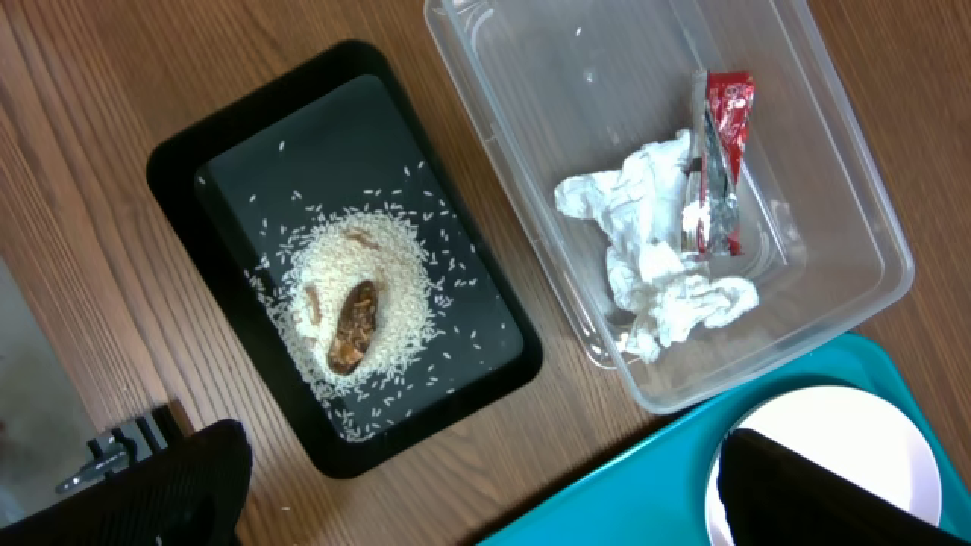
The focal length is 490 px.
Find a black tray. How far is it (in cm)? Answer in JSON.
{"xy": [331, 111], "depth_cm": 36.8}
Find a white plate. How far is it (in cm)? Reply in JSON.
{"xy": [835, 423], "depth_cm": 39.6}
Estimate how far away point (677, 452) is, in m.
0.399
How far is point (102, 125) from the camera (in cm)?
36.4
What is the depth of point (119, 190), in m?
0.368
